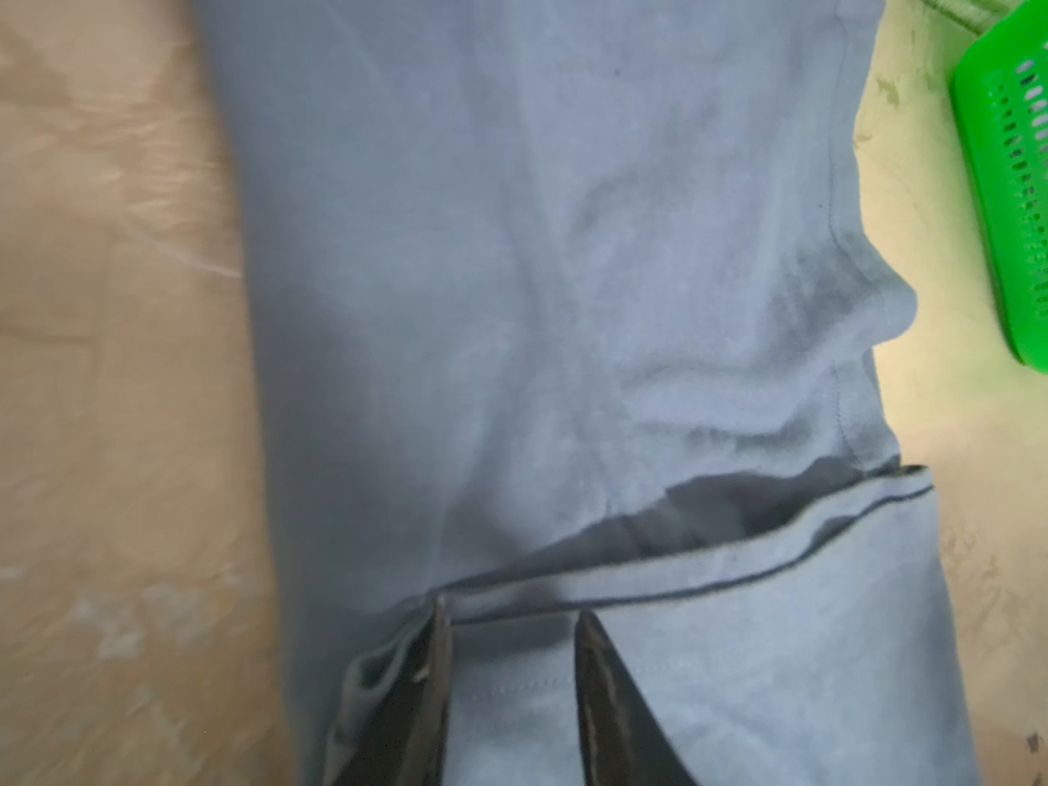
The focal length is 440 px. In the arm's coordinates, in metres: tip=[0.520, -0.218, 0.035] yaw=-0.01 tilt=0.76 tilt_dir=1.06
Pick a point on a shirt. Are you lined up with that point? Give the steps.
Shirt: pixel (587, 272)
Going straight down, the gripper lands at: (490, 620)
Error right in the image ~ 0.021 m
Error up in the image ~ 0.080 m
Image right, in the arm's axes = (cos(yaw), sin(yaw)) = (cos(-0.01), sin(-0.01)) = (1.000, -0.010)
Image up, in the arm's axes = (-sin(yaw), cos(yaw)) = (0.010, 1.000)
Move = error right * image right + error up * image up = 0.021 * (1.000, -0.010) + 0.080 * (0.010, 1.000) = (0.022, 0.080) m
Target = tip + move = (0.520, -0.218) + (0.022, 0.080) = (0.542, -0.138) m
Length of the move = sqrt(0.022**2 + 0.080**2) = 0.083 m
Lined up (within 0.02 m)? 0.083 >= 0.02, so no
